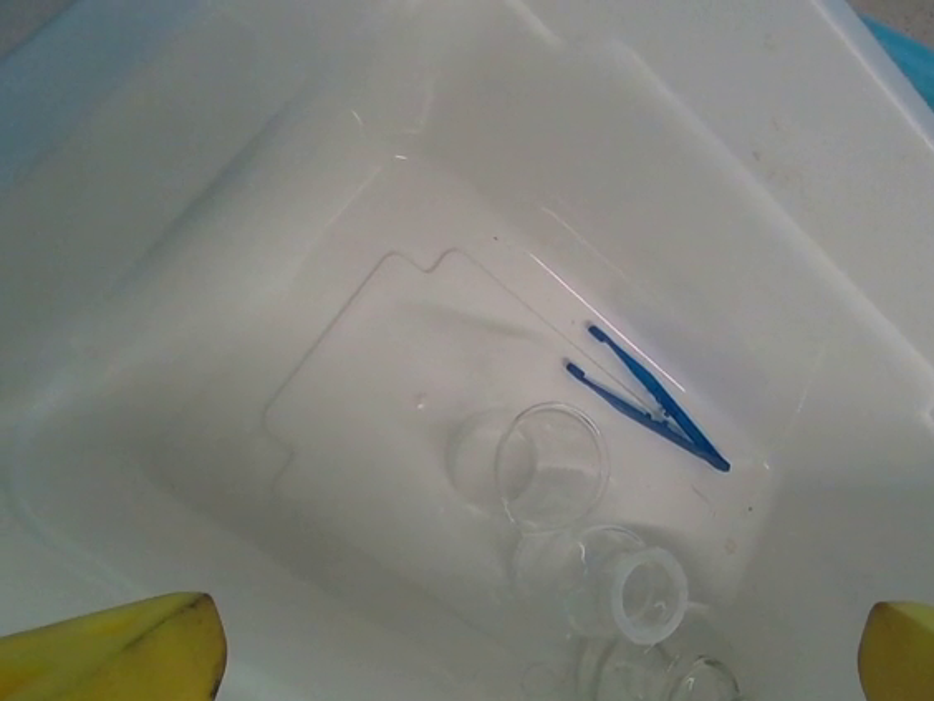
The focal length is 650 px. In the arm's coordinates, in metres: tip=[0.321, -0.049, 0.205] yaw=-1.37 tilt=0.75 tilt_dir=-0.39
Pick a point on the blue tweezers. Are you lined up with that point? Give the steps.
Blue tweezers: at (686, 435)
Going straight down, the gripper lands at: (327, 533)
Error right in the picture ≈ 0.183 m
Error up in the picture ≈ 0.046 m
Picture right, in the arm's axes = (cos(yaw), sin(yaw)) = (cos(-1.37), sin(-1.37)) = (0.199, -0.980)
Picture up, in the arm's axes = (-sin(yaw), cos(yaw)) = (0.980, 0.199)
Move = error right × picture right + error up × picture up = 0.183 × (0.199, -0.980) + 0.046 × (0.980, 0.199) = (0.081, -0.170) m
New position = tip + move = (0.321, -0.049) + (0.081, -0.170) = (0.402, -0.219) m
Length of the move = √(0.081² + (-0.170)²) = 0.188 m
Lined up (within 0.02 m)? 0.188 ≥ 0.02, so no
